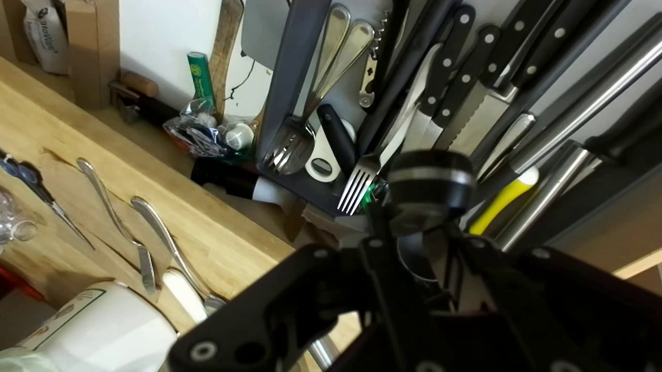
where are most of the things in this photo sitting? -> in an open drawer by a wooden countertop
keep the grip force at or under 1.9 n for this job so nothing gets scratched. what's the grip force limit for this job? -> 1.9 n
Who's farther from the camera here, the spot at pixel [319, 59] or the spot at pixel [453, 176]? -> The spot at pixel [319, 59]
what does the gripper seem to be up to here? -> it looks like it's picking up or putting away cutlery.
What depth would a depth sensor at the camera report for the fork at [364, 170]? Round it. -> 44 centimetres
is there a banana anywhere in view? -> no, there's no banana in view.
